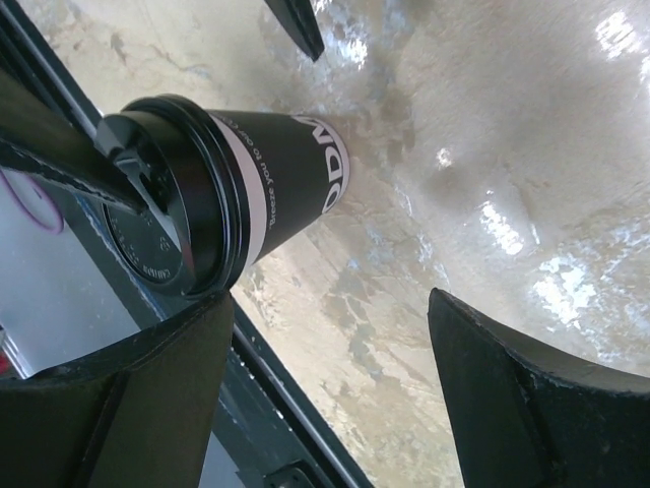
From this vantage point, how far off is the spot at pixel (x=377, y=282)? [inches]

10.4 inches

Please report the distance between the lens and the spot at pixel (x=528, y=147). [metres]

0.192 metres

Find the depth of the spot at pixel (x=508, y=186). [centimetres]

20.2 centimetres

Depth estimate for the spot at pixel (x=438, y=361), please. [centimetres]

13.4 centimetres

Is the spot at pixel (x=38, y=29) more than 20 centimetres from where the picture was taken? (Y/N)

Y

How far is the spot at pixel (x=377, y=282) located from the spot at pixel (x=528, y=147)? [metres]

0.120 metres

